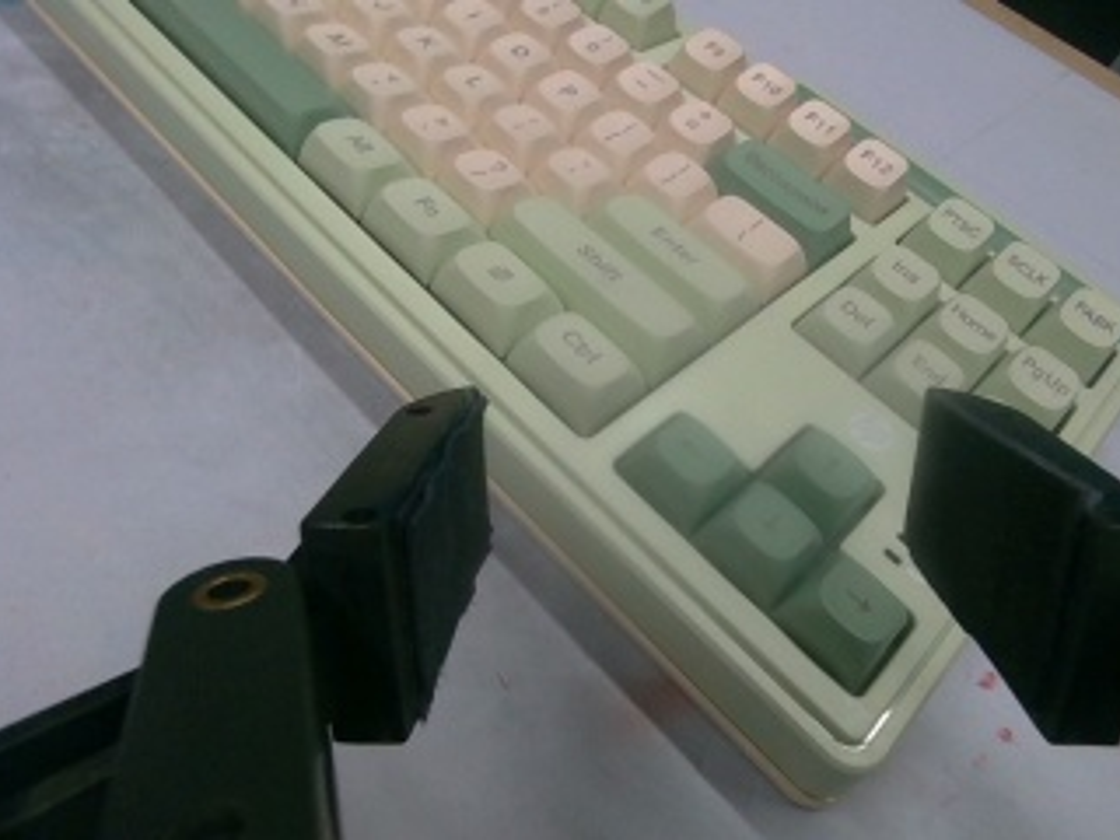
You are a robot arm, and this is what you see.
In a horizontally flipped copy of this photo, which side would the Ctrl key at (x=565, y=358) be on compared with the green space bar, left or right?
left
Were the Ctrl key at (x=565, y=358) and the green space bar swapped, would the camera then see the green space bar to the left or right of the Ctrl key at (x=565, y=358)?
right
